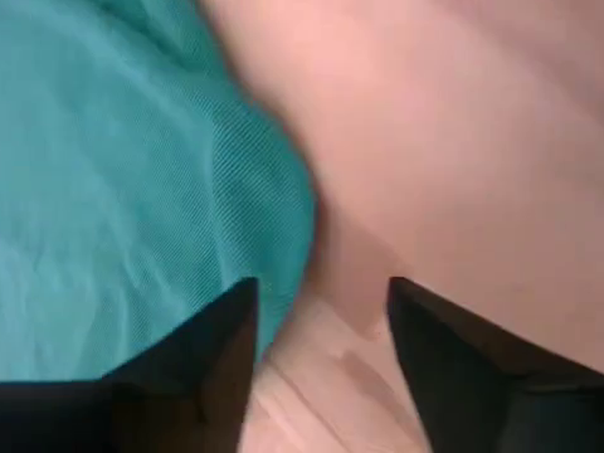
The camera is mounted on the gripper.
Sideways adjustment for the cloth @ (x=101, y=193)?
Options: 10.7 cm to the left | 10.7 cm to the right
10.7 cm to the left
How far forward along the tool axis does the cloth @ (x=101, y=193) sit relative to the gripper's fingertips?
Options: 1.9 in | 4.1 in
4.1 in
